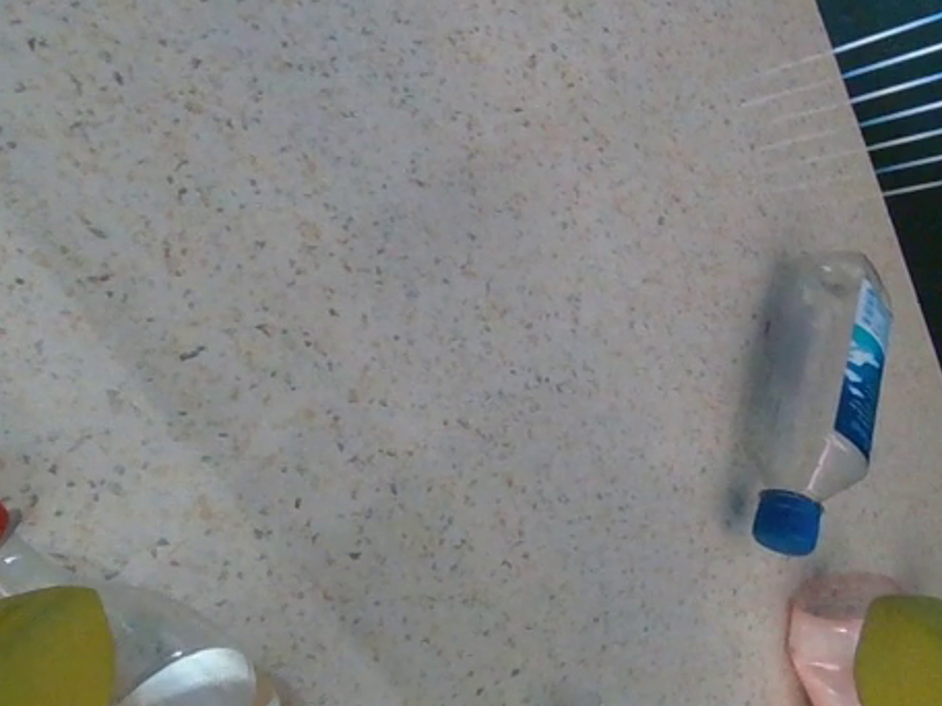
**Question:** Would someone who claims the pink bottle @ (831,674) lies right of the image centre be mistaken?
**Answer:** no

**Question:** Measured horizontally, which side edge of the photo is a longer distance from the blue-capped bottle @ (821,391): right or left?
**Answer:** left

